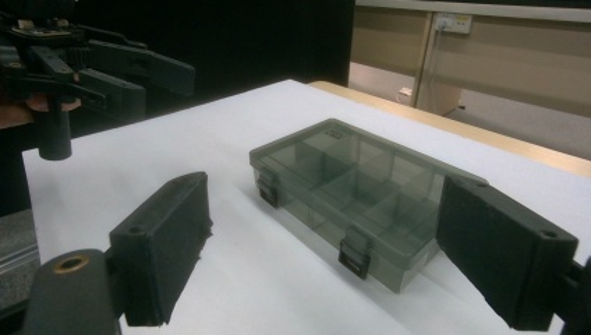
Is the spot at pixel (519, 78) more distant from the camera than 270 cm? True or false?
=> false
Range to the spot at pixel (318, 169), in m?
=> That's 0.338 m.
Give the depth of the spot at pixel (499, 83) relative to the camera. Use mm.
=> The camera is 1565 mm from the spot at pixel (499, 83).
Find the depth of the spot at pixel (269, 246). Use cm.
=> Estimated at 27.7 cm.
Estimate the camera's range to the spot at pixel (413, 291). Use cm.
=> 23.4 cm, roughly.
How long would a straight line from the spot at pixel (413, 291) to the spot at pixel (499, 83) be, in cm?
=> About 173.9 cm, straight-line.
